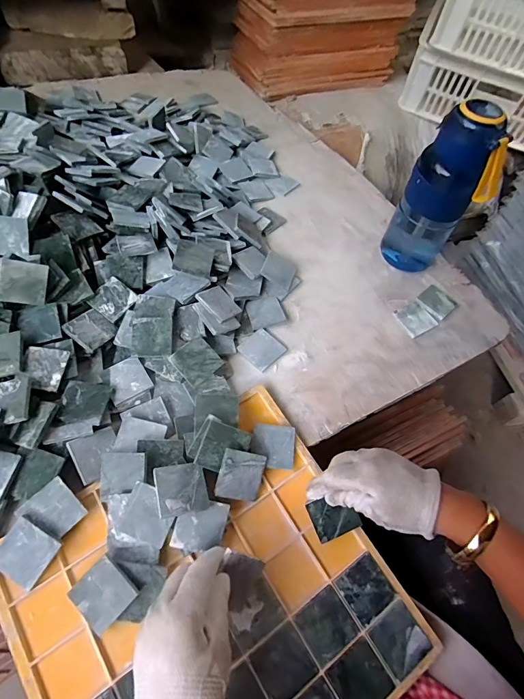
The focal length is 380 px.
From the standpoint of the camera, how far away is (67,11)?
79.8 centimetres

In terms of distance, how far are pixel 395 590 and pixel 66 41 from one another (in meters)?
1.13

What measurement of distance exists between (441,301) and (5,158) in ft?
2.20

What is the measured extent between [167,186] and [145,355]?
0.28m

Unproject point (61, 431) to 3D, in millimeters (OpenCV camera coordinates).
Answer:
(-216, 88, 413)

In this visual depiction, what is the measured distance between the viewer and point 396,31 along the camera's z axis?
0.84m

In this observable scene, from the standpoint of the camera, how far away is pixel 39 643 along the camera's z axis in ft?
1.15

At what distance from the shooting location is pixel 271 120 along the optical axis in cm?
80.5

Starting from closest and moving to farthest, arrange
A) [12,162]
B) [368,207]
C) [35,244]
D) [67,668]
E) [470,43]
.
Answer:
[67,668] → [35,244] → [12,162] → [368,207] → [470,43]

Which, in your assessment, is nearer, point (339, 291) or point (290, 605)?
point (290, 605)

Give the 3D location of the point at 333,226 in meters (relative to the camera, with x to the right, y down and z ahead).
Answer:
(0.120, -0.207, 0.647)

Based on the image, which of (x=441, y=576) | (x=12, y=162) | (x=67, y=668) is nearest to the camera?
(x=67, y=668)

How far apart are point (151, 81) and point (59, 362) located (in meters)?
0.75

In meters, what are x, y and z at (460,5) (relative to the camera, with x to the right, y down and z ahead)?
(0.365, -0.632, 0.707)

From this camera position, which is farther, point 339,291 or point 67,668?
point 339,291

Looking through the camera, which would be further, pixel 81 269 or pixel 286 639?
pixel 81 269

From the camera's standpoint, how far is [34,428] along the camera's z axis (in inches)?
15.82

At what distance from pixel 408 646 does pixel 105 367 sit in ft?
1.44

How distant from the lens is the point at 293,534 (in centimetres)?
40.5

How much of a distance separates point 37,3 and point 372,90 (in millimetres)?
762

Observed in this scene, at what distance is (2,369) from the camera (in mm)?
428

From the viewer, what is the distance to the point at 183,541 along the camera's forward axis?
0.38 meters

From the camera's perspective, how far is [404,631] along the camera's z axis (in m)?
0.38
